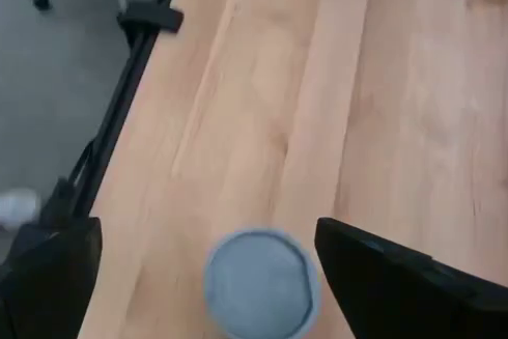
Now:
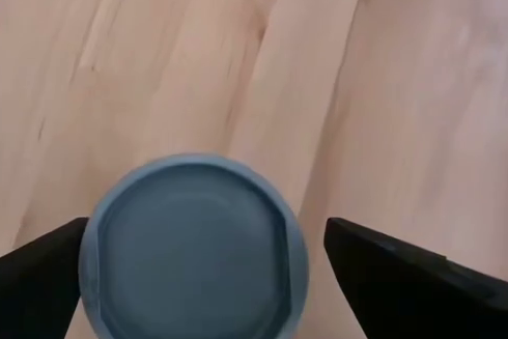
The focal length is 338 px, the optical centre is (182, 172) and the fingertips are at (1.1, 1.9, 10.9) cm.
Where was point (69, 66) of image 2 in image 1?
[165, 174]
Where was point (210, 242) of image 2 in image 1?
[268, 272]
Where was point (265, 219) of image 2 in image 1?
[296, 258]
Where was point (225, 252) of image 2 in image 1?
[276, 278]
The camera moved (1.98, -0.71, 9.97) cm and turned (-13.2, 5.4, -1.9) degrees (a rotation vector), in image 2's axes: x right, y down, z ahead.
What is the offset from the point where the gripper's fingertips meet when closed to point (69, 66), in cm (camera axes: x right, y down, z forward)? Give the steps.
Same point in image 1: (165, 174)
Lens distortion: small
With the camera's turn undone = (165, 174) rotated by (13.2, -5.4, 1.9) degrees = (133, 93)
Disparity in x = 133 - 69 = 64 px
Pixels from centre = 133 - 182 = -49 px
Depth = (focal length · move right - pixels from centre · move ahead) / disparity = (338 · 1.98 - (-49) · 9.97) / 64 = (669.24 - (-488.53)) / 64 = 1157.77 / 64 = 18.1 cm
Right of the camera = (x - centre x) · depth / focal length = (69 - 182) · 18.1 / 338 = -6.1 cm
Down from the camera = (y - centre y) · depth / focal length = (66 - 172) · 18.1 / 338 = -5.7 cm
Offset = (right, down, depth) - fingertips = (-6.1, -5.7, 18.1) - (1.1, 1.9, 10.9) = (-7.2, -7.6, 7.2) cm
Between the fingers? no
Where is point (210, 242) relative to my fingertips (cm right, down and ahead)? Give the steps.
Same point in image 1: (268, 272)
Lens distortion: small
With the camera's turn undone = (268, 272) rotated by (13.2, -5.4, 1.9) degrees = (230, 192)
Disparity in y = 192 - 242 = -50 px
Pixels from centre = 192 - 172 = 20 px
Depth = (focal length · move down - pixels from centre · move ahead) / disparity = (338 · (-0.71) - 20 · 9.97) / (-50) = (-239.98 - 199.4) / (-50) = -439.38 / (-50) = 8.8 cm
Right of the camera = (x - centre x) · depth / focal length = (210 - 182) · 8.8 / 338 = 0.7 cm
Down from the camera = (y - centre y) · depth / focal length = (242 - 172) · 8.8 / 338 = 1.8 cm
Offset = (right, down, depth) - fingertips = (0.7, 1.8, 8.8) - (1.1, 1.9, 10.9) = (-0.4, -0.1, -2.1) cm
Between the fingers? yes
